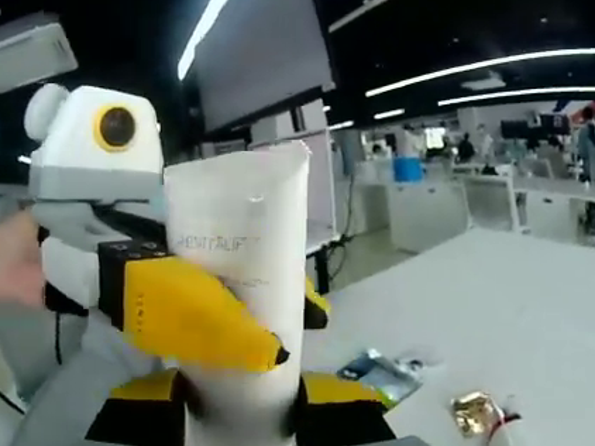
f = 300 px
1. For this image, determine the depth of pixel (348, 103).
5.138 meters
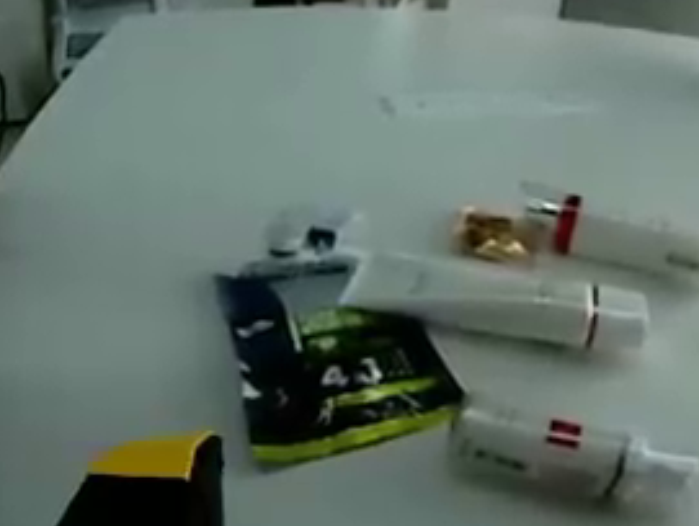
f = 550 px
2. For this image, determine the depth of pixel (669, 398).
0.276 meters
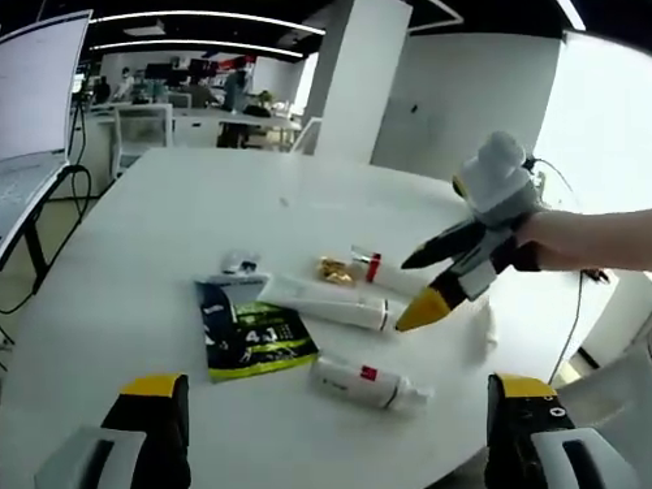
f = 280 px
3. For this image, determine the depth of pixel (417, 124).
3.182 meters
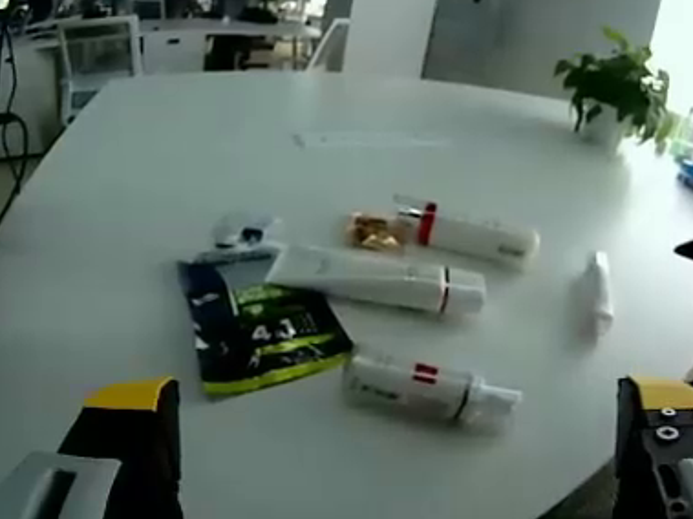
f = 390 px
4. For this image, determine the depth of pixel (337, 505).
0.196 meters
